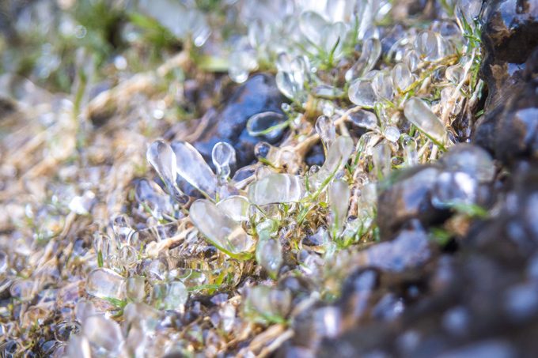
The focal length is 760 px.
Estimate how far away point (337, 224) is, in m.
0.202
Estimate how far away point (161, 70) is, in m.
0.310
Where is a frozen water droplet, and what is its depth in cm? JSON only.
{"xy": [220, 228], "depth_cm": 20.5}
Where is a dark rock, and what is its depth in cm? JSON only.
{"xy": [239, 117], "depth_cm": 25.6}
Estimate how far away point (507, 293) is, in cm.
14.8
